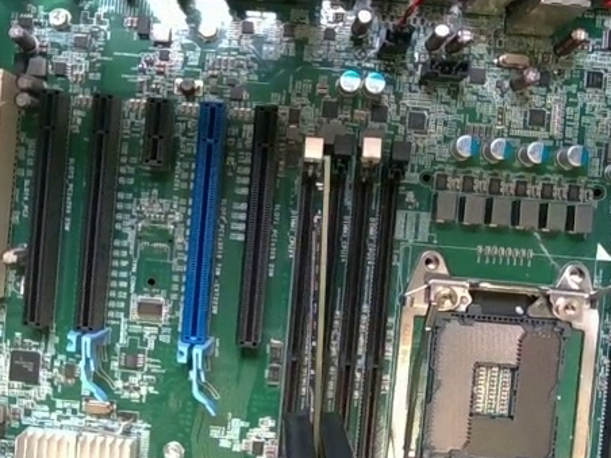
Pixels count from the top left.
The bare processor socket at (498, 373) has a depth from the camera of 0.209 m.
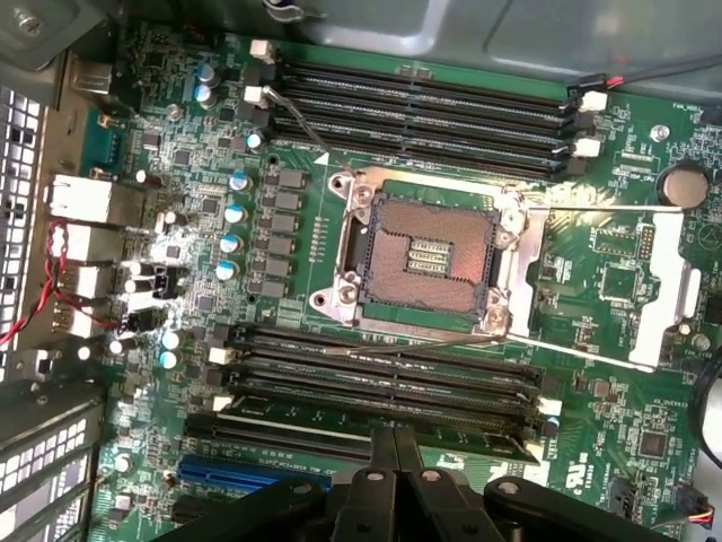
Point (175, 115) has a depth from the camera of 0.209 m.
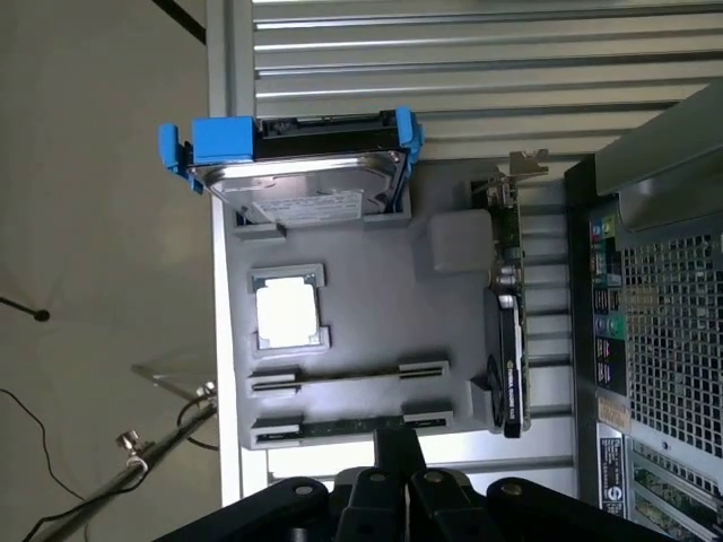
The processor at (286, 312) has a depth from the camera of 0.328 m.
